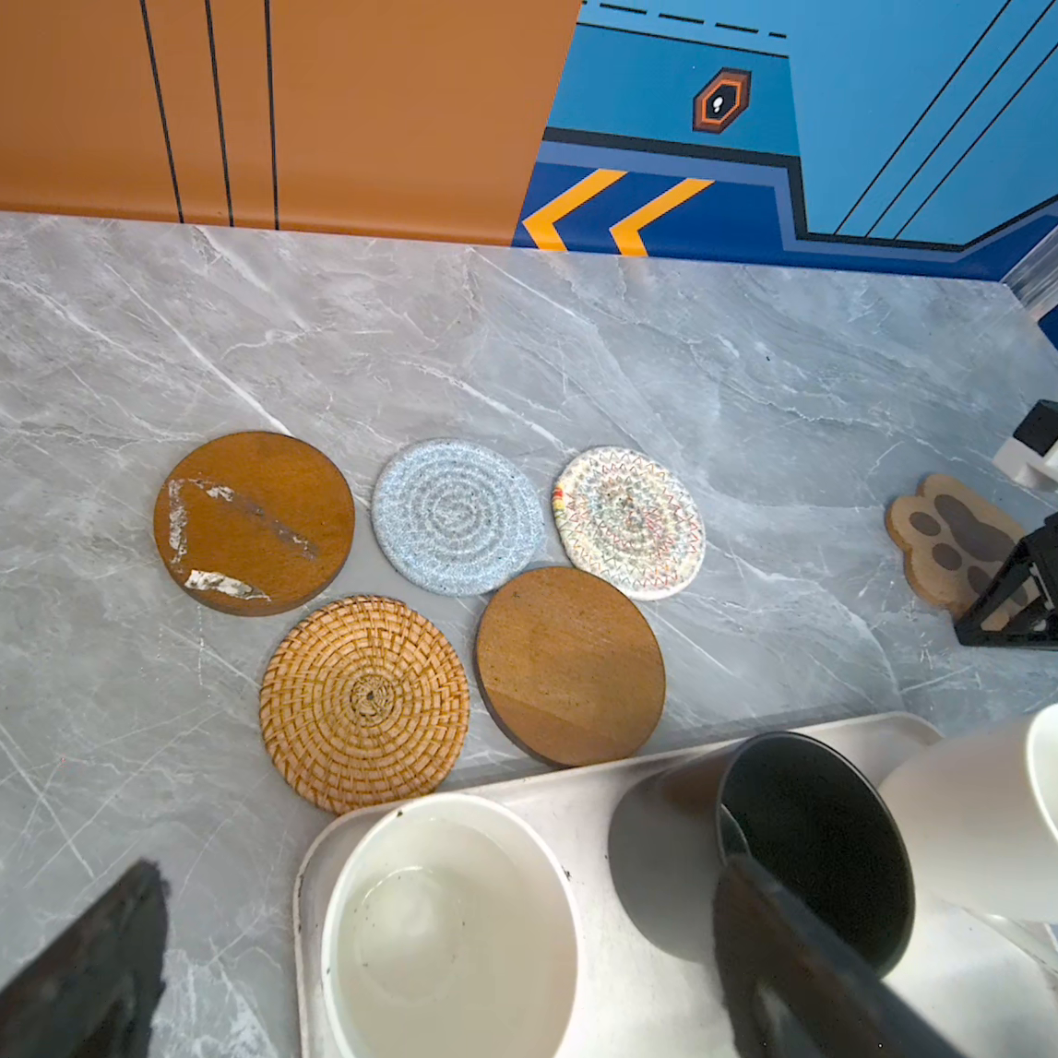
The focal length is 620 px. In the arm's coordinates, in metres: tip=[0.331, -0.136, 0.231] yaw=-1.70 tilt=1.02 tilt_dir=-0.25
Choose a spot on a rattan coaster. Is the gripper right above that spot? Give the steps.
Rattan coaster: at (364, 712)
Spot straight below the gripper: (343, 929)
Gap right in the picture ~ 0.005 m
Gap up in the picture ~ 0.090 m
Picture right, in the arm's axes = (cos(yaw), sin(yaw)) = (cos(-1.70), sin(-1.70)) = (-0.129, -0.992)
Picture up, in the arm's axes = (-sin(yaw), cos(yaw)) = (0.992, -0.129)
Move = gap right * picture right + gap up * picture up = 0.005 * (-0.129, -0.992) + 0.090 * (0.992, -0.129) = (0.089, -0.017) m
Goal = tip + move = (0.331, -0.136) + (0.089, -0.017) = (0.420, -0.153) m
Distance to move = sqrt(0.089**2 + (-0.017)**2) = 0.091 m
Lined up (within 0.02 m)? 0.091 >= 0.02, so no
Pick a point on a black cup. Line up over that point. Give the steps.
Black cup: at (776, 801)
Spot straight below the gripper: (343, 929)
Gap right in the picture ~ 0.195 m
Gap up in the picture ~ 0.046 m
Picture right, in the arm's axes = (cos(yaw), sin(yaw)) = (cos(-1.70), sin(-1.70)) = (-0.129, -0.992)
Picture up, in the arm's axes = (-sin(yaw), cos(yaw)) = (0.992, -0.129)
Move = gap right * picture right + gap up * picture up = 0.195 * (-0.129, -0.992) + 0.046 * (0.992, -0.129) = (0.020, -0.199) m
Goal = tip + move = (0.331, -0.136) + (0.020, -0.199) = (0.351, -0.335) m
Distance to move = sqrt(0.020**2 + (-0.199)**2) = 0.200 m
Lined up already (within 0.02 m)? 0.200 >= 0.02, so no
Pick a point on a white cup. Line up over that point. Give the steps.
White cup: at (1022, 843)
Spot straight below the gripper: (343, 929)
Gap right in the picture ~ 0.276 m
Gap up in the picture ~ 0.027 m
Picture right, in the arm's axes = (cos(yaw), sin(yaw)) = (cos(-1.70), sin(-1.70)) = (-0.129, -0.992)
Picture up, in the arm's axes = (-sin(yaw), cos(yaw)) = (0.992, -0.129)
Move = gap right * picture right + gap up * picture up = 0.276 * (-0.129, -0.992) + 0.027 * (0.992, -0.129) = (-0.009, -0.277) m
Goal = tip + move = (0.331, -0.136) + (-0.009, -0.277) = (0.322, -0.413) m
Distance to move = sqrt((-0.009)**2 + (-0.277)**2) = 0.277 m
Lined up already (within 0.02 m)? 0.277 >= 0.02, so no
